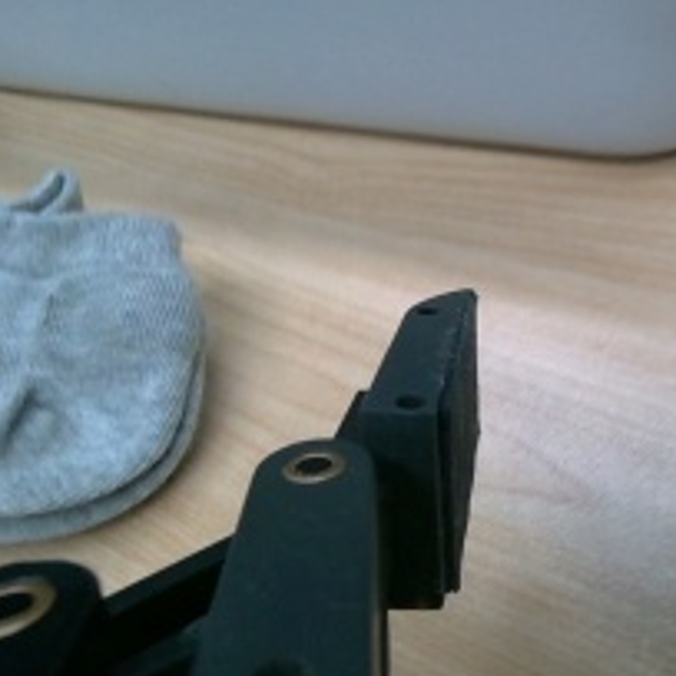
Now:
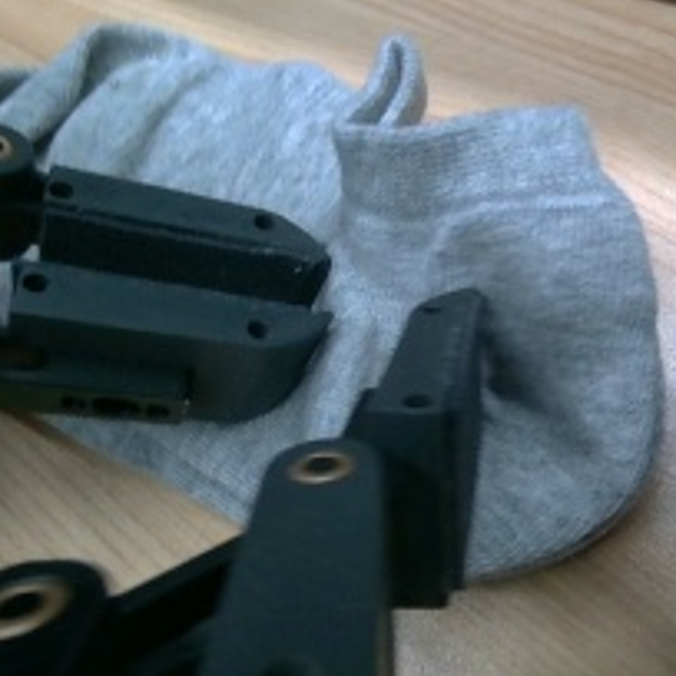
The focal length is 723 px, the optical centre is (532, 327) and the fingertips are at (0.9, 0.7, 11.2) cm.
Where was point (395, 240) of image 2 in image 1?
[22, 293]
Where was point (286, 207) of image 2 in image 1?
out of view
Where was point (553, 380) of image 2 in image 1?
[115, 386]
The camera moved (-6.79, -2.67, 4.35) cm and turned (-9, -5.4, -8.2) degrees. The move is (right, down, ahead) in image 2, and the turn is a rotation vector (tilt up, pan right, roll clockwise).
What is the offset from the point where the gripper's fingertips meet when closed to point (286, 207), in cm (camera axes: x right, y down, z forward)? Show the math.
In image 1: out of view, so can't triangulate
Depth by eye ~ 12.4 cm
Right of the camera = (x - centre x) * depth / focal length = (286 - 532) * 12.4 / 723 = -4.2 cm
Down from the camera = (y - centre y) * depth / focal length = (207 - 327) * 12.4 / 723 = -2.1 cm
Offset = (right, down, depth) - fingertips = (-4.2, -2.1, 12.4) - (0.9, 0.7, 11.2) = (-5.1, -2.8, 1.2) cm
Between the fingers? no
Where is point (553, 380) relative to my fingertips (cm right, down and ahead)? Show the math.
In image 1: (115, 386)
Lens distortion: small
With the camera's turn undone = (115, 386) rotated by (9, 5.4, 8.2) degrees = (203, 219)
Disparity in x = 203 - 553 = -350 px
Pixels from centre = 203 - 532 = -329 px
Depth = (focal length * move right - pixels from centre * move ahead) / disparity = (723 * (-6.79) - (-329) * 4.35) / (-350) = (-4909.17 - (-1431.15)) / (-350) = -3478.02 / (-350) = 9.9 cm
Right of the camera = (x - centre x) * depth / focal length = (553 - 532) * 9.9 / 723 = 0.3 cm
Down from the camera = (y - centre y) * depth / focal length = (380 - 327) * 9.9 / 723 = 0.7 cm
Offset = (right, down, depth) - fingertips = (0.3, 0.7, 9.9) - (0.9, 0.7, 11.2) = (-0.6, 0.0, -1.3) cm
Between the fingers? yes
